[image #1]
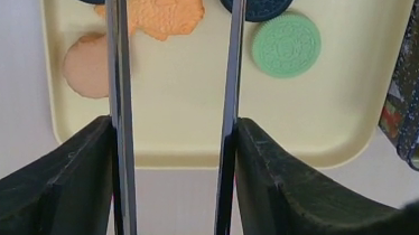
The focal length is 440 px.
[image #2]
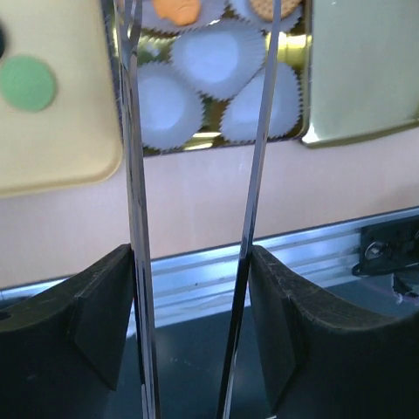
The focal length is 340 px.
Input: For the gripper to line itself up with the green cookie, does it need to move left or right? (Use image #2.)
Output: left
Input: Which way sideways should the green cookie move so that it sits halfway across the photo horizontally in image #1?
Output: left
